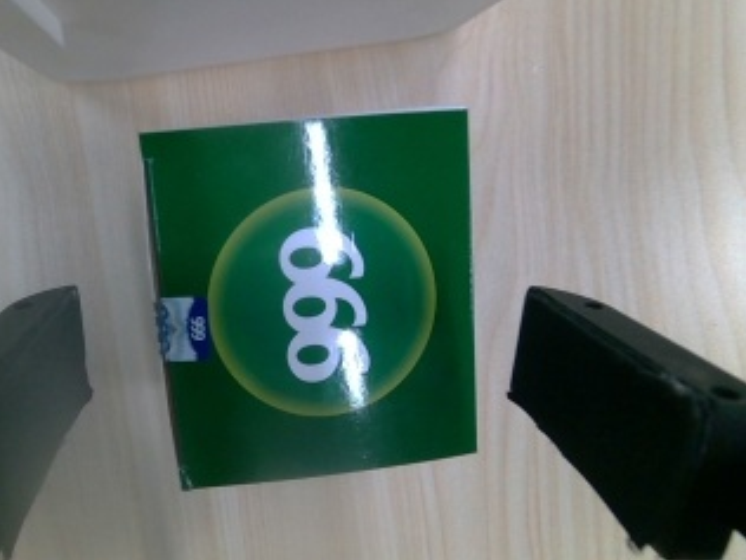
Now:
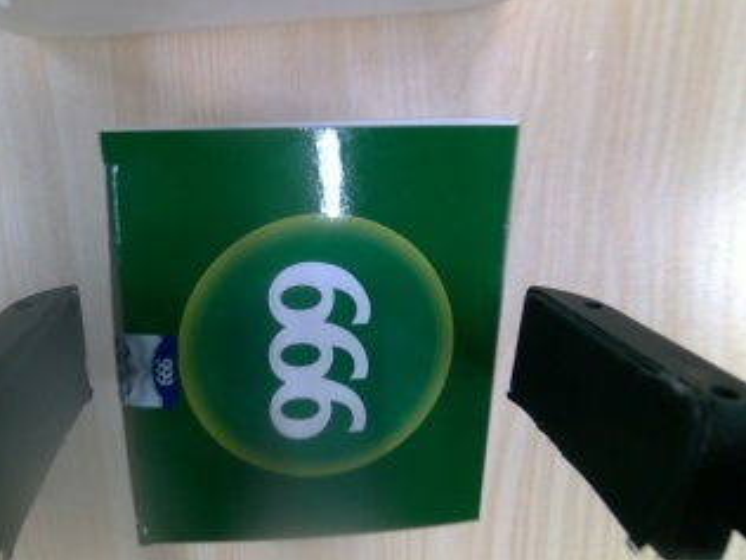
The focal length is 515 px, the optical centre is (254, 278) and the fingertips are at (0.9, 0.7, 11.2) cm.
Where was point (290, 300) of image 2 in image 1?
[297, 260]
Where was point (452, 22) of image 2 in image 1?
[415, 49]
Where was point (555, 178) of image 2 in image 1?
[521, 174]
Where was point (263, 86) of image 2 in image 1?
[259, 111]
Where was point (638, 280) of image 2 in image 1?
[608, 260]
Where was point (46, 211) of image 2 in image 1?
[77, 230]
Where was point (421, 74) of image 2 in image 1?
[394, 93]
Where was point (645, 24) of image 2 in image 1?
[578, 40]
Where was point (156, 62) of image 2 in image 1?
[169, 97]
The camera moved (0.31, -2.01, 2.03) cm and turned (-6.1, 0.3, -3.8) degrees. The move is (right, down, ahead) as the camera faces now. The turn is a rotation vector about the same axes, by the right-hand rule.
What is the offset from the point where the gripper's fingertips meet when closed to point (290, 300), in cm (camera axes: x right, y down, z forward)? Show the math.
Match in image 1: (297, 260)
Lens distortion: small
Without the rotation = (297, 260) rotated by (6.1, -0.3, 3.8) degrees = (298, 208)
Parallax in y = 208 − 300 = -92 px
Pixels from centre = 208 − 278 = -70 px
Depth = (focal length × move down − pixels from centre × move ahead) ÷ parallax = (515 × (-2.01) − (-70) × 2.03) ÷ (-92) = (-1035.15 − (-142.1)) ÷ (-92) = -893.05 ÷ (-92) = 9.7 cm
Right of the camera = (x − centre x) × depth ÷ focal length = (290 − 254) × 9.7 ÷ 515 = 0.7 cm
Down from the camera = (y − centre y) × depth ÷ focal length = (300 − 278) × 9.7 ÷ 515 = 0.4 cm
From the fingertips = (right, down, depth) − fingertips = (0.7, 0.4, 9.7) − (0.9, 0.7, 11.2) = (-0.2, -0.3, -1.5) cm
Would closing now pinch that exact spot? yes
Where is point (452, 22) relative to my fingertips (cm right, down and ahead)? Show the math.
Match in image 1: (415, 49)
Lens distortion: small
Without the rotation = (415, 49) rotated by (6.1, -0.3, 3.8) degrees = (438, -8)
Parallax in y = -8 − 22 = -30 px
Pixels from centre = -8 − 278 = -286 px
Depth = (focal length × move down − pixels from centre × move ahead) ÷ parallax = (515 × (-2.01) − (-286) × 2.03) ÷ (-30) = (-1035.15 − (-580.58)) ÷ (-30) = -454.57 ÷ (-30) = 15.2 cm
Right of the camera = (x − centre x) × depth ÷ focal length = (452 − 254) × 15.2 ÷ 515 = 5.8 cm
Down from the camera = (y − centre y) × depth ÷ focal length = (22 − 278) × 15.2 ÷ 515 = -7.6 cm
From the fingertips = (right, down, depth) − fingertips = (5.8, -7.6, 15.2) − (0.9, 0.7, 11.2) = (4.9, -8.3, 4.0) cm
Would closing now pinch that exact spot? no
